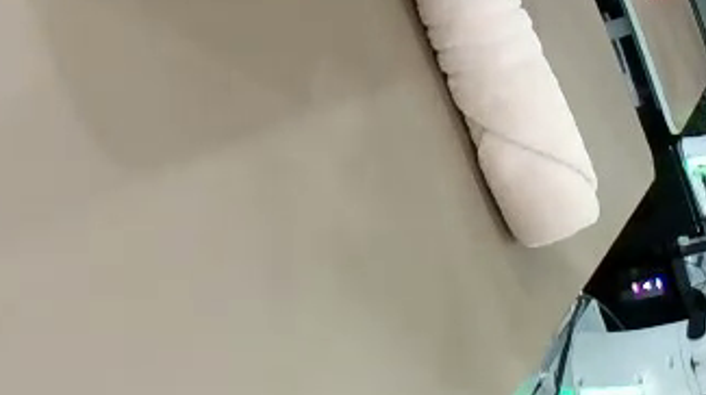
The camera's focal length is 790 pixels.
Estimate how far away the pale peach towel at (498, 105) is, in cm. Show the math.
Actual span ≈ 7.1 cm
Edges: (465, 119), (556, 82)
Span in the image = sqrt((556 - 465)^2 + (119 - 82)^2) = 98 px
Distance from the camera = focal length * actual span / span in the image = 790 * 7.1 / 98 = 57.2 cm
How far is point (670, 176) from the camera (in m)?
1.961
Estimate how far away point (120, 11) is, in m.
0.314
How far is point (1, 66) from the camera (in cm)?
25.6
